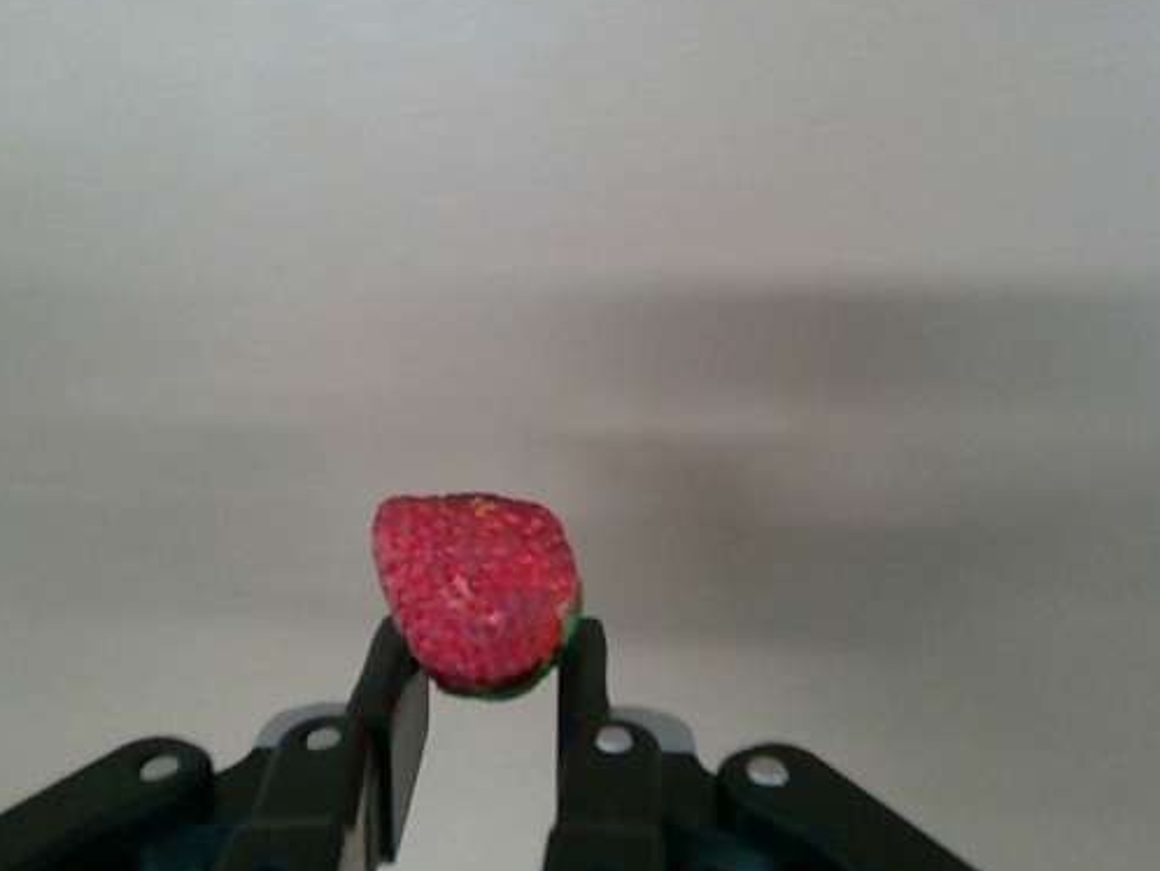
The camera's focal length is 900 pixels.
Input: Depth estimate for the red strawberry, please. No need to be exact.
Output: 5 in
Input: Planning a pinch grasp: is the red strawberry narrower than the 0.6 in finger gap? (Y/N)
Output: N
